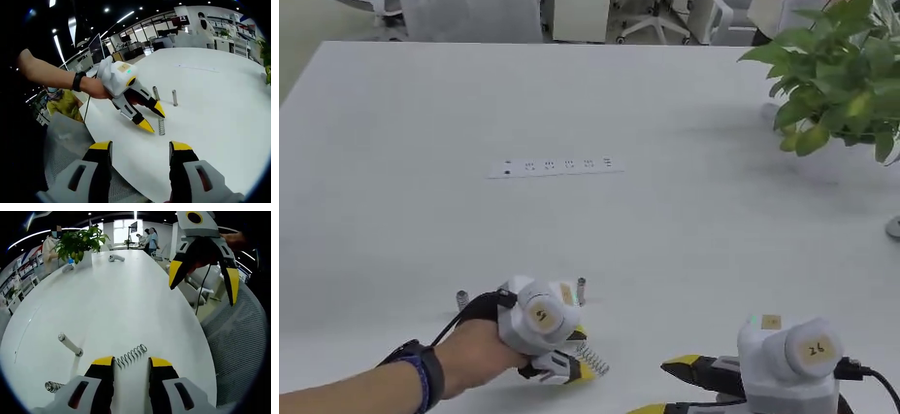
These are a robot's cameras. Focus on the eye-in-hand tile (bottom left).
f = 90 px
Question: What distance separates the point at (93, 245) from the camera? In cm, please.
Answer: 41.5 centimetres

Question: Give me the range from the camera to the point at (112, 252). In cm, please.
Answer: 107.9 centimetres

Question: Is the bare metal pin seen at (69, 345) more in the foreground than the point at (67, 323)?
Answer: Yes

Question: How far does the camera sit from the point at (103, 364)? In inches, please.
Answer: 3.3 inches

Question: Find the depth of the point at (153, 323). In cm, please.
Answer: 18.2 centimetres

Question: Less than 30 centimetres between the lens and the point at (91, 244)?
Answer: No

